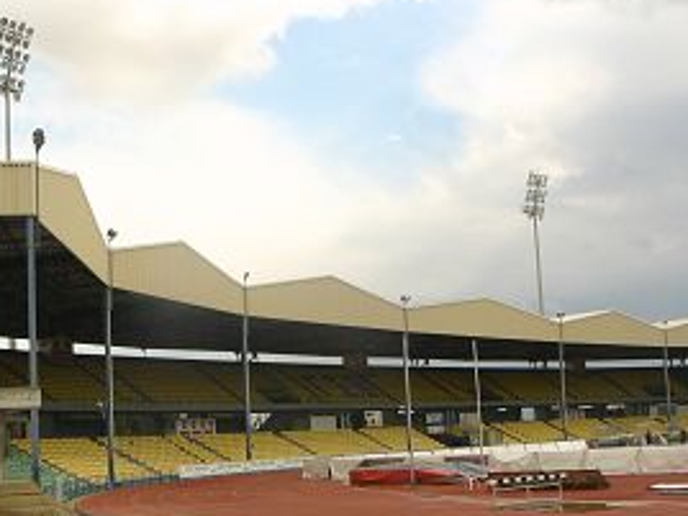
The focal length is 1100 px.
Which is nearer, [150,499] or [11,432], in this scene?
[150,499]

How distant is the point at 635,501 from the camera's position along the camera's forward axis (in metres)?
35.0

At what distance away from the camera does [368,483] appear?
51774 mm

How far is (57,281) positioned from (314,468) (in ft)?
55.7

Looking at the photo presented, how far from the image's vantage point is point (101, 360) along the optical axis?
77.0 metres

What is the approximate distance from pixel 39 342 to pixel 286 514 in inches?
1693

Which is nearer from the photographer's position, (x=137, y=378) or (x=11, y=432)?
(x=11, y=432)

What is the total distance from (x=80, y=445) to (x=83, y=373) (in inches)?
405

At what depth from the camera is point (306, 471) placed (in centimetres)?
5991

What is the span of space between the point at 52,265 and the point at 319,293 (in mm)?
23759

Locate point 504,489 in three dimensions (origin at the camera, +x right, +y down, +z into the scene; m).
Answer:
(5.97, 8.75, 42.28)

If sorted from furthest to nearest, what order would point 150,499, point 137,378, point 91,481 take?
1. point 137,378
2. point 91,481
3. point 150,499

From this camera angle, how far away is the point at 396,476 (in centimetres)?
5195

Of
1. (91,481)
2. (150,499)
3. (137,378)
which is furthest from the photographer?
(137,378)

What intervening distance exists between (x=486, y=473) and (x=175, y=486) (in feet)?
57.5

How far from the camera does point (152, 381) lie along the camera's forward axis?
7666 centimetres

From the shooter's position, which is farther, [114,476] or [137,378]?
[137,378]

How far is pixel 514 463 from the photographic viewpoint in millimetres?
54846

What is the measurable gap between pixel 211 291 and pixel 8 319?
49.5ft

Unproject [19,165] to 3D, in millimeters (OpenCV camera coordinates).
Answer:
(-12226, -3491, 40346)

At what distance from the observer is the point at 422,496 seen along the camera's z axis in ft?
142

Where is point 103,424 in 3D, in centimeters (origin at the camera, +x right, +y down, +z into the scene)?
(-1553, 1083, 6953)

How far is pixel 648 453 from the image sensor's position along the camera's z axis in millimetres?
53159
